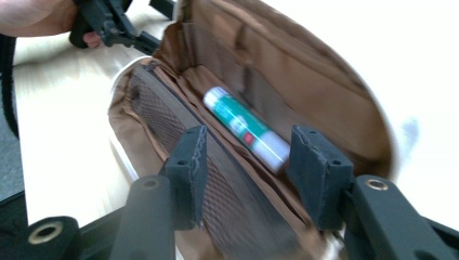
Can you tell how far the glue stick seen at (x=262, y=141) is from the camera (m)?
0.181
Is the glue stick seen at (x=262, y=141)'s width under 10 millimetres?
No
